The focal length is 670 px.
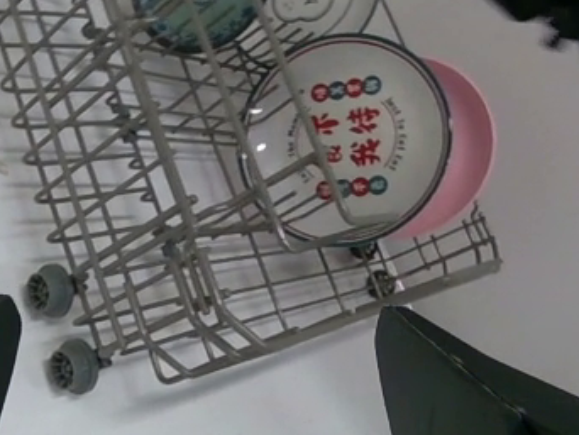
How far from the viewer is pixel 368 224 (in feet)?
1.970

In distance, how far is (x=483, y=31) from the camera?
899 mm

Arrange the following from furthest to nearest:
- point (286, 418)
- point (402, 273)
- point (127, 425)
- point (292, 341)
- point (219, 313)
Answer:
point (402, 273) → point (286, 418) → point (127, 425) → point (292, 341) → point (219, 313)

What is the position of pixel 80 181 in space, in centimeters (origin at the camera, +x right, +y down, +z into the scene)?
(-16.4, -2.8, 50.9)

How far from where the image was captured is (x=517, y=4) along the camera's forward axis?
0.384 metres

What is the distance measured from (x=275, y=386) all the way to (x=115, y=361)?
17.9 centimetres

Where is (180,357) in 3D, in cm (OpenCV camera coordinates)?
(-8.6, 11.1, 51.6)

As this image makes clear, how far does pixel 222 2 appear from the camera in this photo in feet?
1.971

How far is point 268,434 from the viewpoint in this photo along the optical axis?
1.849ft

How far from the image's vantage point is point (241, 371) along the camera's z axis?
1.874 feet

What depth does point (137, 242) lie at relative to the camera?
499mm

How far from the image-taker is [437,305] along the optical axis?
3.076 ft

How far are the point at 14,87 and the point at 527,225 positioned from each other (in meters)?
0.653

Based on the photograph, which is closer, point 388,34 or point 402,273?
point 402,273

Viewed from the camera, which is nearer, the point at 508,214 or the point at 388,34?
the point at 508,214

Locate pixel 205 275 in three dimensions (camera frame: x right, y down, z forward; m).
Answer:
(-0.044, 0.030, 0.347)

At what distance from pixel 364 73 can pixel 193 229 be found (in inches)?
13.23

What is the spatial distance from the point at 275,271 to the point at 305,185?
0.089 meters

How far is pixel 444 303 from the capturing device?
934mm

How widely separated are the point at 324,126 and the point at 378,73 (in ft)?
0.226

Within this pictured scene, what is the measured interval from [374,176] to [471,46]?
0.373 metres

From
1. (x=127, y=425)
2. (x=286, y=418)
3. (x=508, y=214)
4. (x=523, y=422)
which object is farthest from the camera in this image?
(x=508, y=214)

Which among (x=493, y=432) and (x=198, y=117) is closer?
(x=493, y=432)
